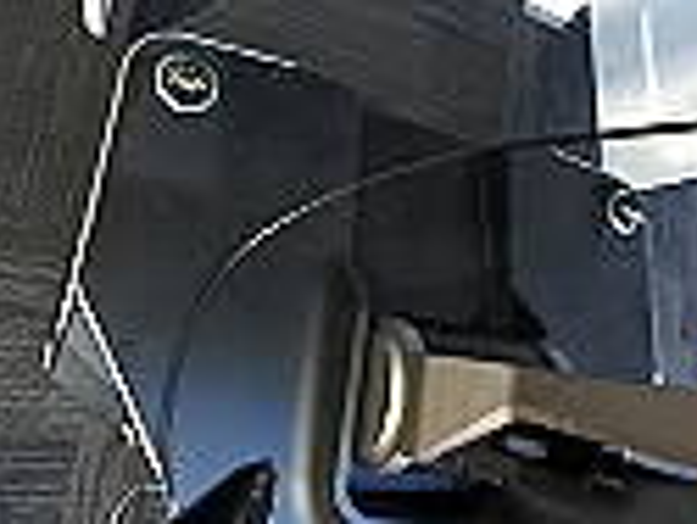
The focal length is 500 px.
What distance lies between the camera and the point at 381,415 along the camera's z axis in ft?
1.24

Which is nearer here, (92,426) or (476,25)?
(92,426)

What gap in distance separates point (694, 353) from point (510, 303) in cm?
77.0

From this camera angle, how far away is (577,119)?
3.372 feet

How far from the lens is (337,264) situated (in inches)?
18.24

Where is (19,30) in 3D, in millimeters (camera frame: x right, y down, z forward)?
(-416, -293, 628)

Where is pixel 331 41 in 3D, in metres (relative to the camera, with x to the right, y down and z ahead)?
(-0.027, -0.357, 0.819)

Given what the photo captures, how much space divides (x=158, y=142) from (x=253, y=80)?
0.11 m

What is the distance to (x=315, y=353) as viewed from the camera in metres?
0.43

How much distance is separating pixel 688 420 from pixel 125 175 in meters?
0.40

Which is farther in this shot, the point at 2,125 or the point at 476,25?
the point at 476,25

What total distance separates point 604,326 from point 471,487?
0.26 metres

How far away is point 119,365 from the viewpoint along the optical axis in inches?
14.60

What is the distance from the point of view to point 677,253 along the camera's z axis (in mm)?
1061

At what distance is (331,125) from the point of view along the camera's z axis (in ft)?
1.64

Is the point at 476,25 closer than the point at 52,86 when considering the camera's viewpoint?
No

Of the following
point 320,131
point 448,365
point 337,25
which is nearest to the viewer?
point 448,365

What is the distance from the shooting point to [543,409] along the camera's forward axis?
0.27 m

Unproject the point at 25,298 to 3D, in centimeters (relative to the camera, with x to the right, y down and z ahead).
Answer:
(-39.5, 4.4, 60.1)

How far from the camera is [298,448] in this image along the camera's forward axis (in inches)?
15.93

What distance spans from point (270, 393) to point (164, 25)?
56.6cm

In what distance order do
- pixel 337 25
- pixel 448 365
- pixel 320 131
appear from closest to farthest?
1. pixel 448 365
2. pixel 320 131
3. pixel 337 25

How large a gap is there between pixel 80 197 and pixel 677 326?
1.13 metres
